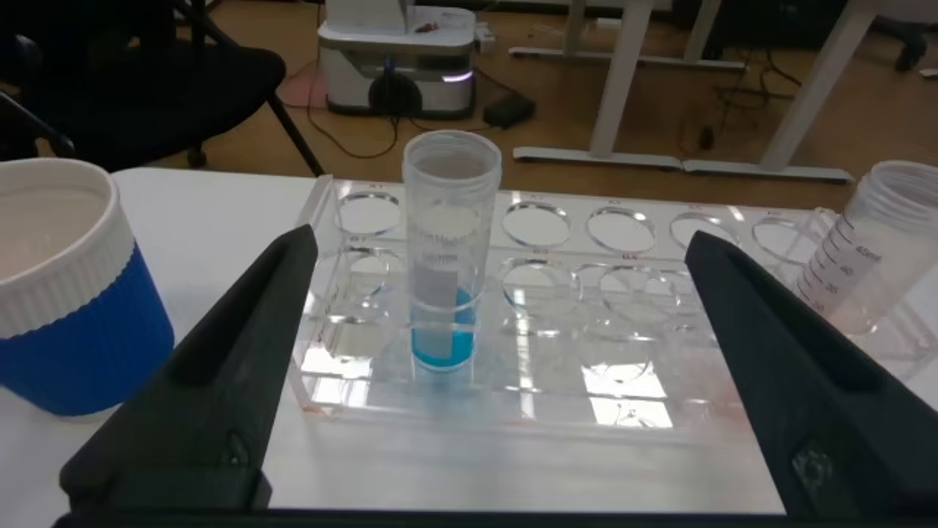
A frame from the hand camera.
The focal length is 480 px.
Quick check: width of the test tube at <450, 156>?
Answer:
Approx. 0.027 m.
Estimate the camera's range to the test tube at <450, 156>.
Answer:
Approx. 0.151 m.
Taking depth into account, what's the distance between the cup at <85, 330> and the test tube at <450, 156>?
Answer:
Approx. 0.150 m.
